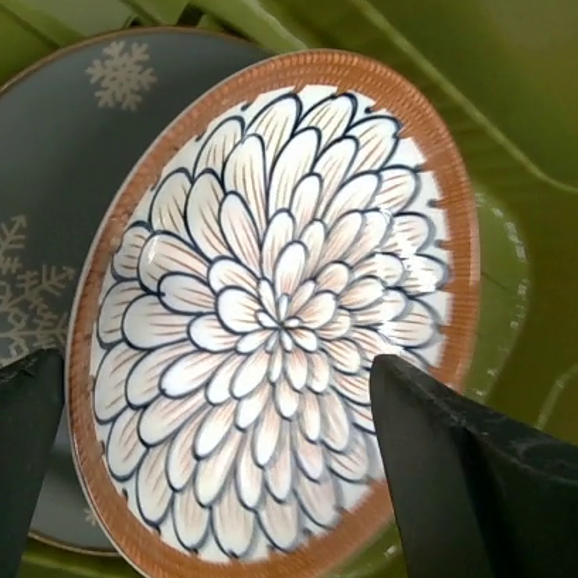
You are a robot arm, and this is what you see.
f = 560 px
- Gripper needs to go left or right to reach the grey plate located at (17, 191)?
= left
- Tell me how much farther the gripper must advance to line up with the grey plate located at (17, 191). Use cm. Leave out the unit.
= 6.0
